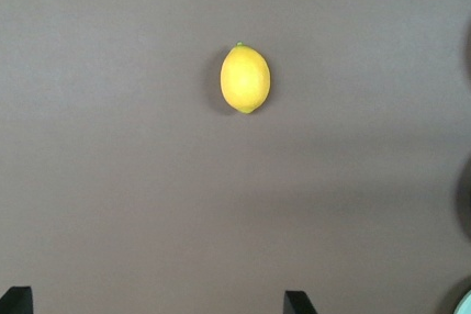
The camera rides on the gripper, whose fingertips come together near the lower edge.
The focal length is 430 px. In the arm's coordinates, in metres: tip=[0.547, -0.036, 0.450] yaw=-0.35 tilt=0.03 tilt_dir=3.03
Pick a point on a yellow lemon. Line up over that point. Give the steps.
Yellow lemon: at (245, 78)
Spot straight below the gripper: (189, 164)
Gap right in the picture ~ 0.075 m
Gap up in the picture ~ 0.117 m
Picture right, in the arm's axes = (cos(yaw), sin(yaw)) = (cos(-0.35), sin(-0.35)) = (0.939, -0.343)
Picture up, in the arm's axes = (-sin(yaw), cos(yaw)) = (0.343, 0.939)
Move = gap right * picture right + gap up * picture up = 0.075 * (0.939, -0.343) + 0.117 * (0.343, 0.939) = (0.111, 0.084) m
Target = tip + move = (0.547, -0.036) + (0.111, 0.084) = (0.658, 0.048) m
Distance to move = sqrt(0.111**2 + 0.084**2) = 0.139 m
Lined up before moving (within 0.02 m)? 0.139 >= 0.02, so no
